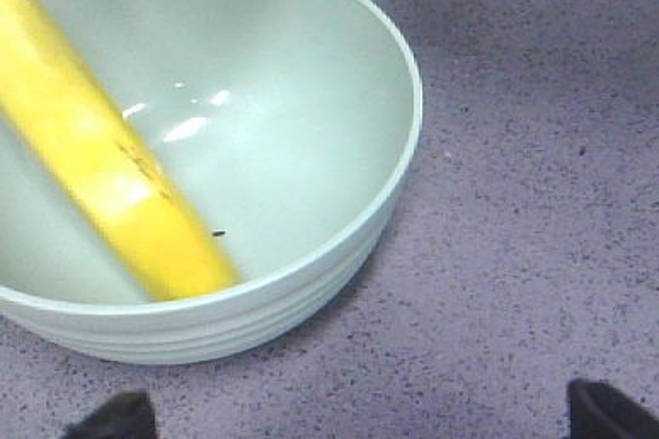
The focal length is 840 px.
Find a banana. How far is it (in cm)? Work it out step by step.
Position in the image: (67, 113)
Opposite edges: (31, 149), (106, 93)
Size in the image = √((106 - 31)² + (149 - 93)²) = 94 px
Actual size ≈ 3.4 cm
Depth = focal length × actual size / size in the image = 840 × 3.4 / 94 = 30.4 cm
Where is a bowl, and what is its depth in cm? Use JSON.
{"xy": [269, 94], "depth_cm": 40.8}
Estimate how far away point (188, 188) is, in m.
0.40
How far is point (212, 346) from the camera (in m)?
0.29
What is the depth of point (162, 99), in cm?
41.1
